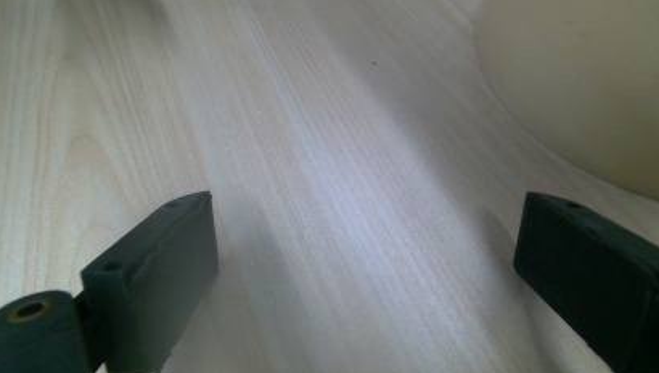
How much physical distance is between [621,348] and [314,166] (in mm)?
87

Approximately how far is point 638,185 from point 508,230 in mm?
44

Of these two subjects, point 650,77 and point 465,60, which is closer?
point 650,77

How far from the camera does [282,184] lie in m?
0.11

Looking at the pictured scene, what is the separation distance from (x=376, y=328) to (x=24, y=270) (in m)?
0.10

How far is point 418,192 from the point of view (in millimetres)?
111

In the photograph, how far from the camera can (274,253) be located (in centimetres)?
10.2

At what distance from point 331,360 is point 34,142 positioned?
124 millimetres

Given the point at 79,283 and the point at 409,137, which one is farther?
the point at 409,137

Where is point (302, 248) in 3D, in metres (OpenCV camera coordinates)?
(-0.008, 0.018, 0.102)

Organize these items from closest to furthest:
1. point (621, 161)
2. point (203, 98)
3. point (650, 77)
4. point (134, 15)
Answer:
point (650, 77), point (621, 161), point (203, 98), point (134, 15)

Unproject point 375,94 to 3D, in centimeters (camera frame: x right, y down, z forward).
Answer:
(1.7, -3.5, 13.0)

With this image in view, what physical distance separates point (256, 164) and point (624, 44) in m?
0.10

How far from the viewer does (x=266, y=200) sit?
110 mm

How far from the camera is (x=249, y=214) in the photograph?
108 mm

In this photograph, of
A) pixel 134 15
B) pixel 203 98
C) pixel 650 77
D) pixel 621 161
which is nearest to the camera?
pixel 650 77

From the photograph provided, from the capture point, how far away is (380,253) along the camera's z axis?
0.10 meters

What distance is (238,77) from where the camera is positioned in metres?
0.14

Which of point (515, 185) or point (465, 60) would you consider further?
point (465, 60)

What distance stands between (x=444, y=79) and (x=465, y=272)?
7.5 cm

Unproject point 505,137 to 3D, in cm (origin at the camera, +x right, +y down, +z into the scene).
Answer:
(6.1, -1.7, 12.0)

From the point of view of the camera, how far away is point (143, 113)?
0.13 meters

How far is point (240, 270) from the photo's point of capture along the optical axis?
0.10m
